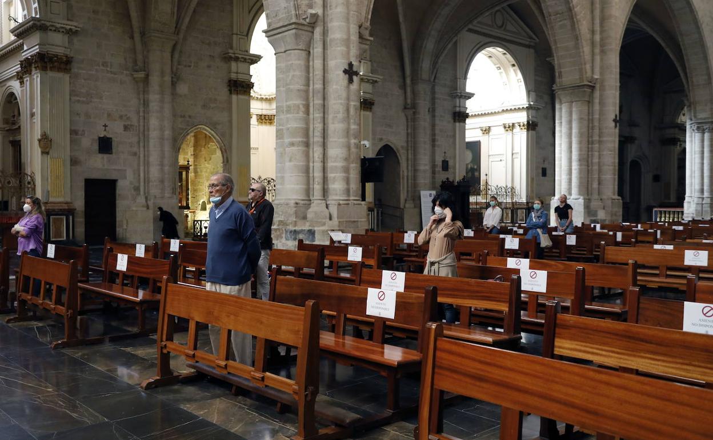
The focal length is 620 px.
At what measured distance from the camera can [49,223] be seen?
62.2ft

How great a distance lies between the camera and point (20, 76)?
20.5 m

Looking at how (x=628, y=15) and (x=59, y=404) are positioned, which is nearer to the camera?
(x=59, y=404)

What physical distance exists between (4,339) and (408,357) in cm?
522

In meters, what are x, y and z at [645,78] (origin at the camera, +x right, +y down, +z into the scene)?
(18.59, -9.12, 39.88)

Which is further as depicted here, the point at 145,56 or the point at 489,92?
the point at 489,92

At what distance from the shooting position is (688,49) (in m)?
28.0

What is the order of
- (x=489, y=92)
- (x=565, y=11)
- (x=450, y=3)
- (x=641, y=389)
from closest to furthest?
(x=641, y=389) < (x=565, y=11) < (x=450, y=3) < (x=489, y=92)

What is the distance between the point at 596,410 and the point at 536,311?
363 centimetres

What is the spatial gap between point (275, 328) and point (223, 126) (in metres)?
19.9

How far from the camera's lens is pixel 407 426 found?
4.43 meters

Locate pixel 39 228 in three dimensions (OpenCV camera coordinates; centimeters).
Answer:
(-488, 13, 957)

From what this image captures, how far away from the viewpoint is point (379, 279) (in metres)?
6.08

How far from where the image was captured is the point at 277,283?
5695 millimetres

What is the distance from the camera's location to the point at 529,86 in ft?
105

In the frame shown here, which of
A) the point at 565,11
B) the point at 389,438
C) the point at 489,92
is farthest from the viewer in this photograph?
the point at 489,92

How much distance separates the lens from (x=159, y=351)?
5.32 m

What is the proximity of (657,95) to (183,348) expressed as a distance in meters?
41.9

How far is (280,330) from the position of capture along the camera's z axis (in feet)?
13.6

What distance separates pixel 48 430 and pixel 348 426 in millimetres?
2066

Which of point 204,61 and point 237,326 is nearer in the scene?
point 237,326

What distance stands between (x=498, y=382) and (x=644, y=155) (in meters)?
41.7

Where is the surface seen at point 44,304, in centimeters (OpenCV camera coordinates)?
(-370, 100, 736)
